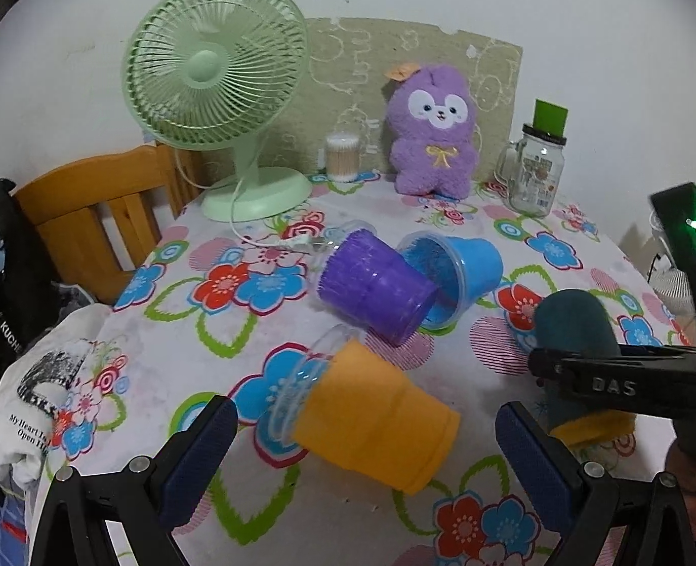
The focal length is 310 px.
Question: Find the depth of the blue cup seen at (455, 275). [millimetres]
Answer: Depth: 220 mm.

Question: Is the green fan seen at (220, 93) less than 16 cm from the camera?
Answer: no

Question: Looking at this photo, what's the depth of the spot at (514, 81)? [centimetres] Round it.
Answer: About 41 cm from the camera.

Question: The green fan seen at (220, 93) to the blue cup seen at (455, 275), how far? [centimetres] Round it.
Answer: Somewhere around 29 cm.

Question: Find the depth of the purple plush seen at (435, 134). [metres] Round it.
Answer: Depth: 0.40 m.

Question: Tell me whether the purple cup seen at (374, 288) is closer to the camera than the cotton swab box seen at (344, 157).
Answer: yes

